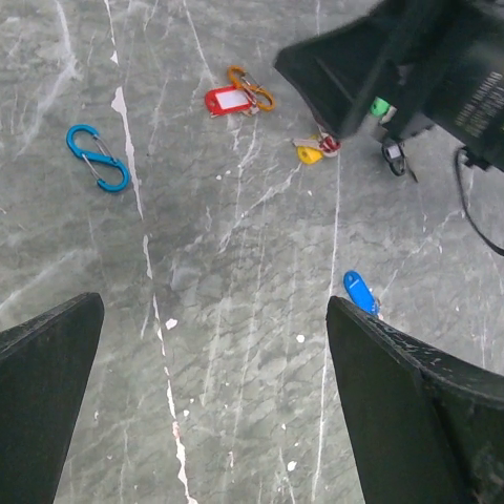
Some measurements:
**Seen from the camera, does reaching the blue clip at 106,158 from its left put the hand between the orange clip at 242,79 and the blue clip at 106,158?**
no

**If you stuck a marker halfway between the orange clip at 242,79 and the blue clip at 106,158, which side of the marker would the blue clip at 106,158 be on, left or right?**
left

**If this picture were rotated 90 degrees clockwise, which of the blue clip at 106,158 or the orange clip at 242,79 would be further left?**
the blue clip

